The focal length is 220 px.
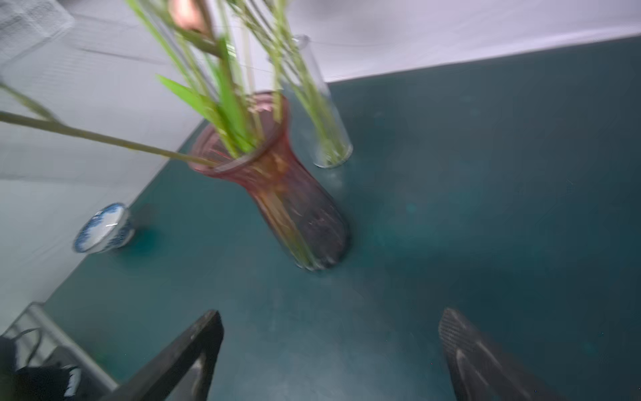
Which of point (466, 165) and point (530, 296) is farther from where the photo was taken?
point (466, 165)

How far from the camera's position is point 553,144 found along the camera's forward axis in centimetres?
32.6

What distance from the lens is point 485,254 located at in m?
0.27

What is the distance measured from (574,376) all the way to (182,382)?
0.31 m

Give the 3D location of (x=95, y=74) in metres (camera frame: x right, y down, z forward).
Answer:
(-0.613, -0.299, 0.592)

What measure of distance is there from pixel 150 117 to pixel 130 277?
0.47m

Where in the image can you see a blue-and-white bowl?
(103, 228)

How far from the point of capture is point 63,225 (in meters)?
0.56

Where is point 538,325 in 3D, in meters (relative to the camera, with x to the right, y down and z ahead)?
(0.211, 0.120, 0.223)

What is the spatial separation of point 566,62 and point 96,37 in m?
1.07

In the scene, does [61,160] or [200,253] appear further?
[61,160]

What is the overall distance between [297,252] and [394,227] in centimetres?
14.5

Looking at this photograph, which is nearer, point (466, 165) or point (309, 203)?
point (309, 203)

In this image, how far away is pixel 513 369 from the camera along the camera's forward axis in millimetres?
64

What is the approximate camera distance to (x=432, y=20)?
49.0 centimetres

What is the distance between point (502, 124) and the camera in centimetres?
37.5

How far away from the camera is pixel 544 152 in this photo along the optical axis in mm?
324

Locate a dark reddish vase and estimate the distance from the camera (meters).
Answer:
(287,194), 0.237 meters

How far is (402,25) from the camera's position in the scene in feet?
1.70
